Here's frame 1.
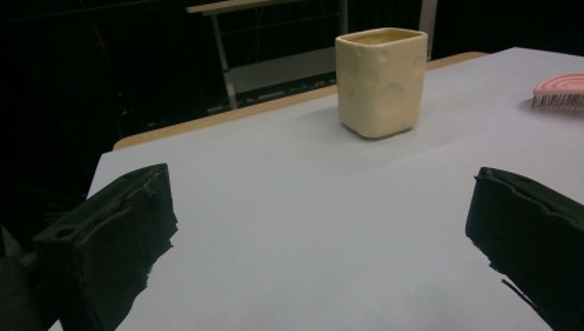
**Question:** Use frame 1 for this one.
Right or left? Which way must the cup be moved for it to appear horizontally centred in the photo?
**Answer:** Left.

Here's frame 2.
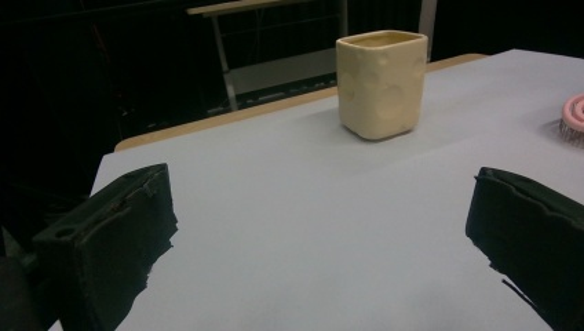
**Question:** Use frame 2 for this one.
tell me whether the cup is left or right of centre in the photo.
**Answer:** Right.

